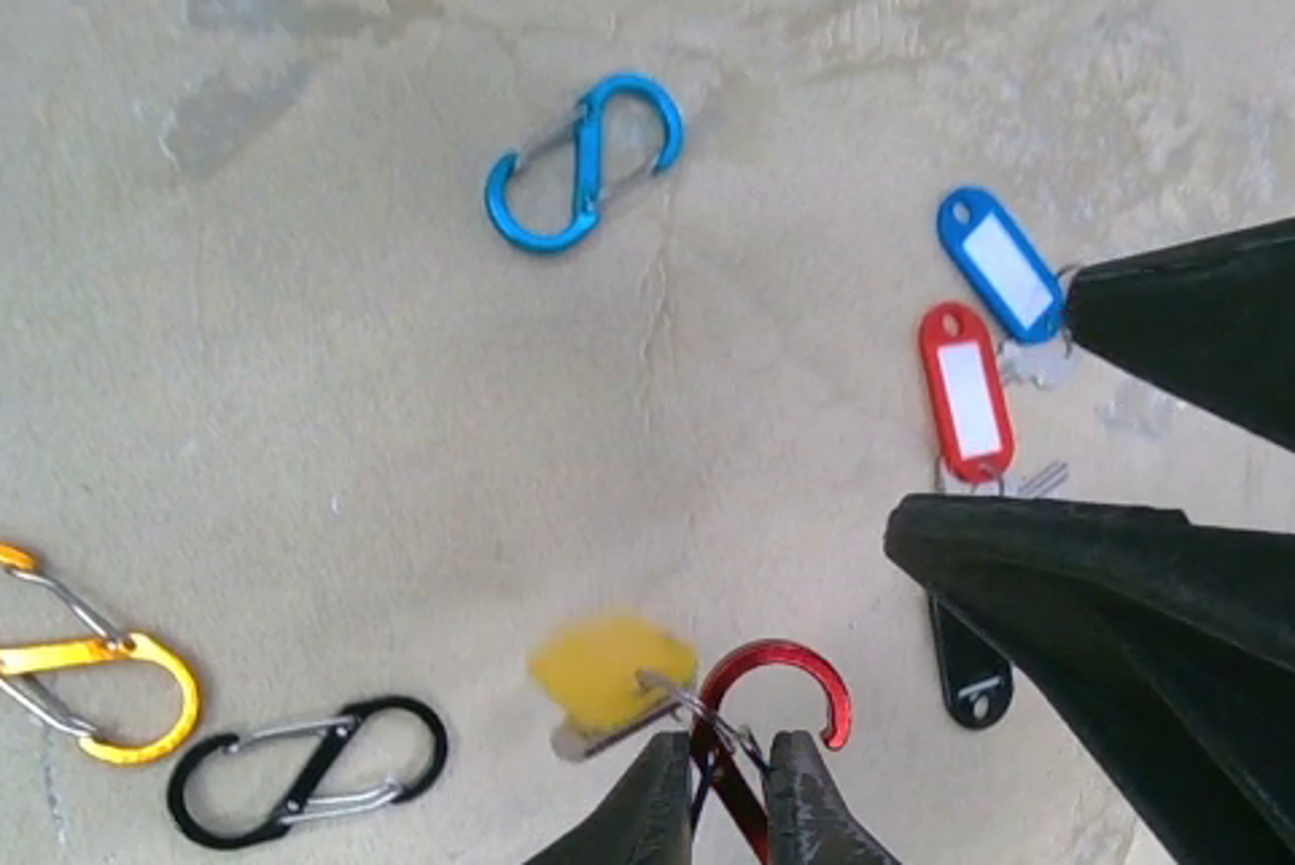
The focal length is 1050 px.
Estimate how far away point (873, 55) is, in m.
0.269
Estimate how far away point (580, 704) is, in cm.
23.4
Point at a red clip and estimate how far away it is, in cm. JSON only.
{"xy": [744, 661], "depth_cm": 14.9}
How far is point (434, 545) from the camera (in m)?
0.219
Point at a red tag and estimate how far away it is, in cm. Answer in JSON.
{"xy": [978, 445], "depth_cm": 28.0}
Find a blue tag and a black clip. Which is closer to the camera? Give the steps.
Blue tag: pixel (984, 238), depth ≈ 28.2 cm
Black clip: pixel (302, 804), depth ≈ 20.3 cm
Depths: 20.3 < 28.2
Closer to the camera: black clip
